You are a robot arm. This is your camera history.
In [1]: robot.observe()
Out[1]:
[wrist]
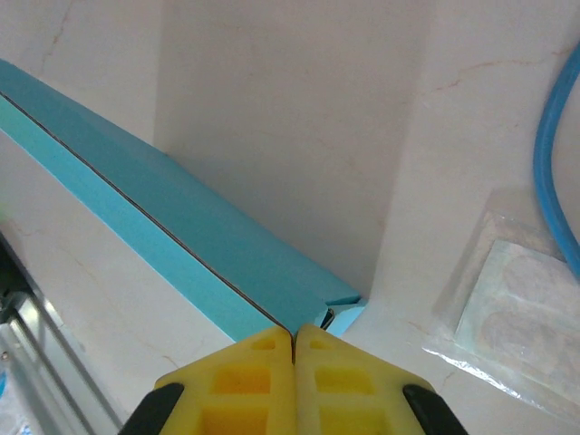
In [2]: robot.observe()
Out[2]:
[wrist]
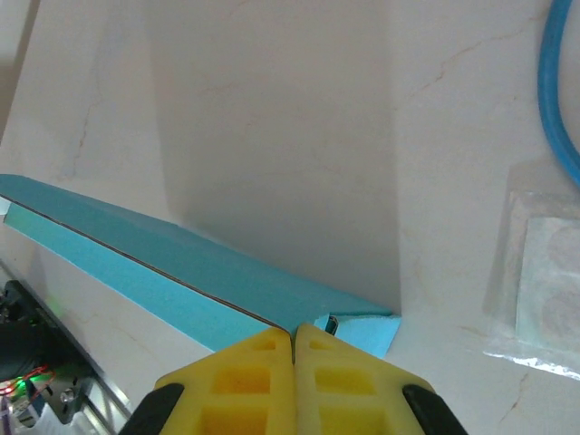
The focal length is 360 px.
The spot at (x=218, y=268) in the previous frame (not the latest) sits 11 centimetres from the camera.
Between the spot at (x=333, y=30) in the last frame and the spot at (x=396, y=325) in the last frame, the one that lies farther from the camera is the spot at (x=333, y=30) in the last frame.
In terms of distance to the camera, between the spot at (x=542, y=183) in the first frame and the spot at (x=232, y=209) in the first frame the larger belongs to the spot at (x=232, y=209) in the first frame.
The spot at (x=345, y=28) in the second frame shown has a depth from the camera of 25 centimetres.
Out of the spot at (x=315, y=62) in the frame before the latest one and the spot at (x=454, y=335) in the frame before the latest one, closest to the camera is the spot at (x=454, y=335) in the frame before the latest one.
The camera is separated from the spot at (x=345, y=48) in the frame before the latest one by 25 centimetres.
